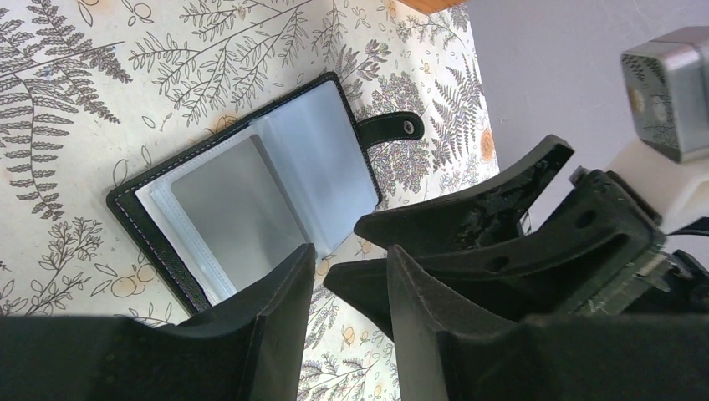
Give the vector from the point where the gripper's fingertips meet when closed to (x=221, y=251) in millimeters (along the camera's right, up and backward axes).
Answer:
(-65, -4, -28)

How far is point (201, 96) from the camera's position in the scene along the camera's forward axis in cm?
17.9

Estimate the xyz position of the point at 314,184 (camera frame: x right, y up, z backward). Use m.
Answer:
(-0.026, 0.012, -0.223)

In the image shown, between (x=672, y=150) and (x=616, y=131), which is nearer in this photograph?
(x=672, y=150)

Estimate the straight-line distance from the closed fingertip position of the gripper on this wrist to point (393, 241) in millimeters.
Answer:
71

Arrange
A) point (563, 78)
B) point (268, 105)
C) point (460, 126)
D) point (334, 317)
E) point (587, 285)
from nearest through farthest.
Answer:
point (587, 285) < point (268, 105) < point (334, 317) < point (460, 126) < point (563, 78)

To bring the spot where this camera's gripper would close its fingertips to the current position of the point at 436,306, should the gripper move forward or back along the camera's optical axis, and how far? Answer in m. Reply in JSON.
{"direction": "back", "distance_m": 0.066}

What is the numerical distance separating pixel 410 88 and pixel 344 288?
0.216 meters

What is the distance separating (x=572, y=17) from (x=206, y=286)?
45.6 centimetres

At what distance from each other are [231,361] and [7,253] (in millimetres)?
133

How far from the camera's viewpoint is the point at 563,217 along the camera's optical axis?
130mm

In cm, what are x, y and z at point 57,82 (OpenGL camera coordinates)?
(-11.5, 4.7, -13.7)

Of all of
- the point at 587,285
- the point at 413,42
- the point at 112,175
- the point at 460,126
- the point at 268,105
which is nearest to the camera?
the point at 587,285

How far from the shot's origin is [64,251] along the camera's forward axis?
14.0cm

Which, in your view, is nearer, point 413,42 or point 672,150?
point 672,150

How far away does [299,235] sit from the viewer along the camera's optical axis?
0.213m

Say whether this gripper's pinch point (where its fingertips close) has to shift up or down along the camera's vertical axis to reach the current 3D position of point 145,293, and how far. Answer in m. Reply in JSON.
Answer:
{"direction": "down", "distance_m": 0.022}

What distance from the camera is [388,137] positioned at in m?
0.264

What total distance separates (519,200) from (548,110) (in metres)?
0.349

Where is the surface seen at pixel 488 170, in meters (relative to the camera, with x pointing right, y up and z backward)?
(0.169, 0.044, -0.459)

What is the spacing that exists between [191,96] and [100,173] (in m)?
0.054

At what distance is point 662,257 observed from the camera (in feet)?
0.367

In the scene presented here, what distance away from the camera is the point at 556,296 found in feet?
0.419

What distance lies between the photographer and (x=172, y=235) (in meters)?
0.162

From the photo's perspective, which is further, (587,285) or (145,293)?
(145,293)

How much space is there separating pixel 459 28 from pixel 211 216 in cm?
34.2

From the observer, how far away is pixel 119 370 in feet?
0.105
